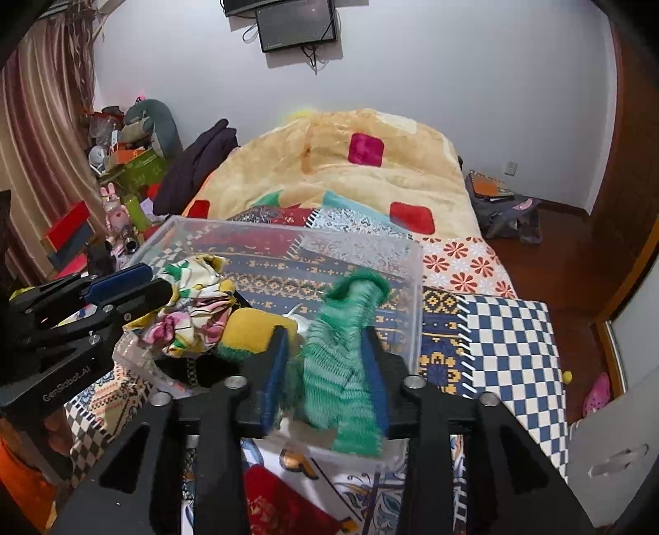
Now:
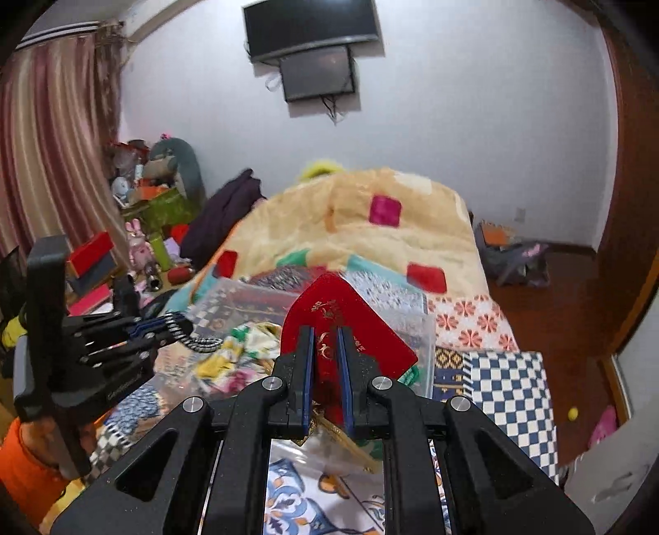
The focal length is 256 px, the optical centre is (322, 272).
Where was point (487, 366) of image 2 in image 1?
[486, 313]
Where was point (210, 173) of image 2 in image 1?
[187, 132]
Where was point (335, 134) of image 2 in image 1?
[315, 84]
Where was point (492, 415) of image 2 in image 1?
[495, 372]
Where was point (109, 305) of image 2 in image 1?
[86, 273]
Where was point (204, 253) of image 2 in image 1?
[176, 206]
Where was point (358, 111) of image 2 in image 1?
[340, 58]
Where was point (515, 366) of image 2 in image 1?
[518, 315]
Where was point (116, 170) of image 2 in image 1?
[92, 140]
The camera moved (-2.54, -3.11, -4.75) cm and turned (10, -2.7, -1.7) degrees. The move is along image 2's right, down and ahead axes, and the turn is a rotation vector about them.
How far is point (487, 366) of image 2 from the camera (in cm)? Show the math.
Same point in image 1: (486, 313)
Lens distortion: too large to triangulate
Depth: about 24.6 cm
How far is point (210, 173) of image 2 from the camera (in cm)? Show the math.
Same point in image 1: (187, 132)
Lens distortion: too large to triangulate
Depth: about 162.5 cm
